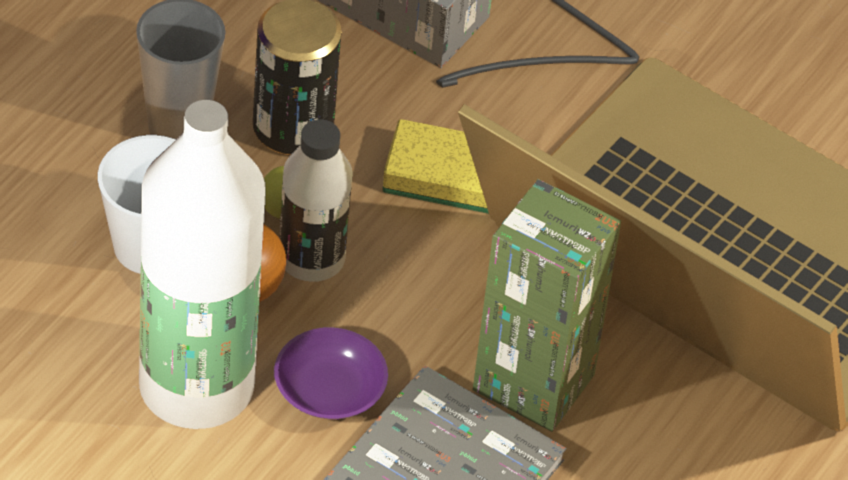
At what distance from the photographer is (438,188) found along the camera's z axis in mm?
2969

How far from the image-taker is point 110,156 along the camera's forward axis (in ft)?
9.460

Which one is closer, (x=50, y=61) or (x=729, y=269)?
(x=729, y=269)

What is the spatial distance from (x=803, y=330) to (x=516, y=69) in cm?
47.3

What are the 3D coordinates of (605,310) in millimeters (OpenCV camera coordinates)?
(137, 53, 2822)

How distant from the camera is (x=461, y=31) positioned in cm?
307.4

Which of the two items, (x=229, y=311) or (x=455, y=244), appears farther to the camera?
(x=455, y=244)

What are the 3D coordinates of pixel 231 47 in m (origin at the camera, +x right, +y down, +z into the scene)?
(-0.159, -0.159, 3.075)

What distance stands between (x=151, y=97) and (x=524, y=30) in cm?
34.1

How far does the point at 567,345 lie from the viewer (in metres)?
2.767

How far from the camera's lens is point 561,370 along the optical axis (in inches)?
109.80

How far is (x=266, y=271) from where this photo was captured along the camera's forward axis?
2867mm

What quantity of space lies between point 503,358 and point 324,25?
314 mm

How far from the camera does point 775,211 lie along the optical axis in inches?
117.65

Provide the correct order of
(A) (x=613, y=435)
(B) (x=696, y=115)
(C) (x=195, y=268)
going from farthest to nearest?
(B) (x=696, y=115) → (A) (x=613, y=435) → (C) (x=195, y=268)

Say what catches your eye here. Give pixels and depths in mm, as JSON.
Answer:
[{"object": "box", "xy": [545, 304], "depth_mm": 2744}]

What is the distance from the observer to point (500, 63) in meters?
3.076

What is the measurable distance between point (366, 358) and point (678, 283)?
25.1cm
